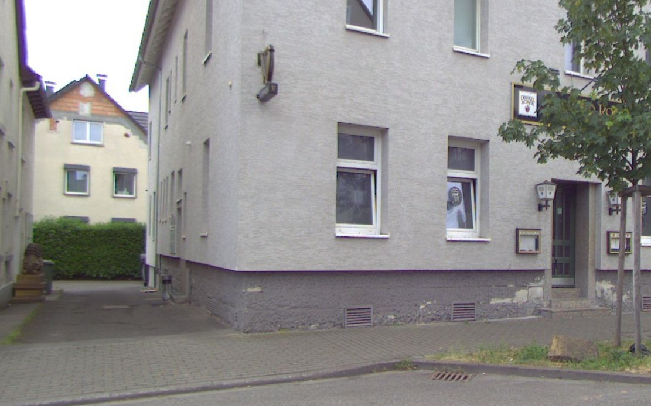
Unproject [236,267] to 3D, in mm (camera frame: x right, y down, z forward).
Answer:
(-1314, 941, 9022)

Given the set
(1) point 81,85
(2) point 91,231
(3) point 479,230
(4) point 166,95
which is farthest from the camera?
(1) point 81,85

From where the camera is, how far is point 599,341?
25.6ft

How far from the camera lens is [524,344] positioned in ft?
25.4

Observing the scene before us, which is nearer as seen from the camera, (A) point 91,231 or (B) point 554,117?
(B) point 554,117

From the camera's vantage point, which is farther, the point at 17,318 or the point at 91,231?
the point at 91,231

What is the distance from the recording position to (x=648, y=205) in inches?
500

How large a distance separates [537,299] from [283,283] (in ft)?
17.2

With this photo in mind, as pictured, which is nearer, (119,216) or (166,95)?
(166,95)

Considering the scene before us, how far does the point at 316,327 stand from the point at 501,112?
5.27 m

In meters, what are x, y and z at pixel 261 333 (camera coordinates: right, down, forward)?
(-0.96, 1.95, 9.11)

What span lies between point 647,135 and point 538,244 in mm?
4732

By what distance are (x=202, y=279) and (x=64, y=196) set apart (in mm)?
27024

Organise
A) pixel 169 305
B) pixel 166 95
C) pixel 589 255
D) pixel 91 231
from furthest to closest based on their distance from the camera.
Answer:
pixel 91 231
pixel 166 95
pixel 169 305
pixel 589 255

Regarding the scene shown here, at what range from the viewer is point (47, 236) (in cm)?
3299

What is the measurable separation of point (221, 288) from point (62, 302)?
6.90 meters

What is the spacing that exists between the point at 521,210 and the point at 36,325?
349 inches

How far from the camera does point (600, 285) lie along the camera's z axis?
11776 millimetres

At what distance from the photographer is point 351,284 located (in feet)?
32.1

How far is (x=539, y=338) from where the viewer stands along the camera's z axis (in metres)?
8.34

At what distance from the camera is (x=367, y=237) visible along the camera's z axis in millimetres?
9808

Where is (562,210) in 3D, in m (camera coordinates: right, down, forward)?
(5.32, 0.14, 12.34)

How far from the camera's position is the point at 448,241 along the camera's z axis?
10.4 meters
